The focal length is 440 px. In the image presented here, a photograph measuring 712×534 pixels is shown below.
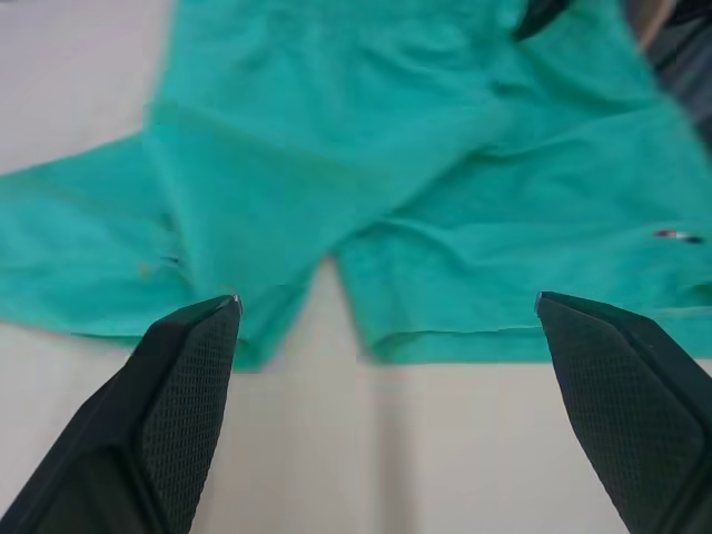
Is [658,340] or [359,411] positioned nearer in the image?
[658,340]

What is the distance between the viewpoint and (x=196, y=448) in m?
0.073

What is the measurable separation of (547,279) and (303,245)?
11.7 centimetres

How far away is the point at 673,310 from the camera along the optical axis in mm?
201

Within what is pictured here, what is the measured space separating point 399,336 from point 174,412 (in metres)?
0.137

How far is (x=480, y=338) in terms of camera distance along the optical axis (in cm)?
19.4

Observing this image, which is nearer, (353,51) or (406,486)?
(406,486)

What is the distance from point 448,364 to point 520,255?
0.066 metres

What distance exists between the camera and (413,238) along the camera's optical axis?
0.213 metres

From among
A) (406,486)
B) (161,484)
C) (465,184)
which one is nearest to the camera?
(161,484)

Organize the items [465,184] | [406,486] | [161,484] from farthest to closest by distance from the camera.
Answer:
[465,184] > [406,486] > [161,484]

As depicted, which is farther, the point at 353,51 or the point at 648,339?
the point at 353,51

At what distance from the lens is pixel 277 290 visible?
0.649 feet

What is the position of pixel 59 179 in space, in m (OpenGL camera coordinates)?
(-0.155, 0.048, -0.228)

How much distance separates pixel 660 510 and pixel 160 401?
0.240 feet

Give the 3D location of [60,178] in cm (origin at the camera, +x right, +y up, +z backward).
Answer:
(-15.5, 4.9, -22.9)

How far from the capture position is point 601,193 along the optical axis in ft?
0.811

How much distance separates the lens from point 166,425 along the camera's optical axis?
0.063 m

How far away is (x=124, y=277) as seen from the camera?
19.8 centimetres

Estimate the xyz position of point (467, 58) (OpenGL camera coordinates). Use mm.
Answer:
(74, 140, -287)

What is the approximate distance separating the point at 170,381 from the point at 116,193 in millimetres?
195

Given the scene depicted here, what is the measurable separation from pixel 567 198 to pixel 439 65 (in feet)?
0.393

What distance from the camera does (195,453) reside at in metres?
0.073
